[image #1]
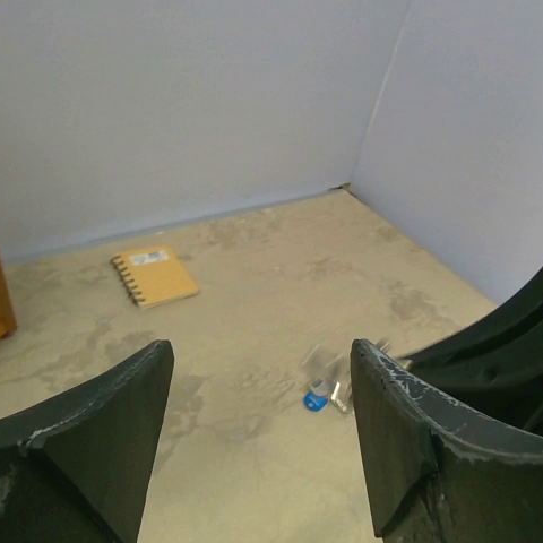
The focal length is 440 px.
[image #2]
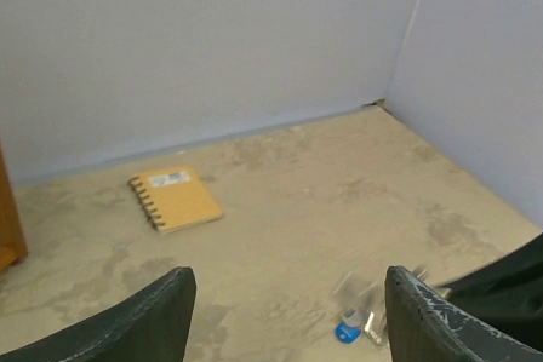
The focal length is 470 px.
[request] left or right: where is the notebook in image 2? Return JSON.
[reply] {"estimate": "left"}
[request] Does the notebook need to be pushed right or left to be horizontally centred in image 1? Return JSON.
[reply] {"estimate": "right"}
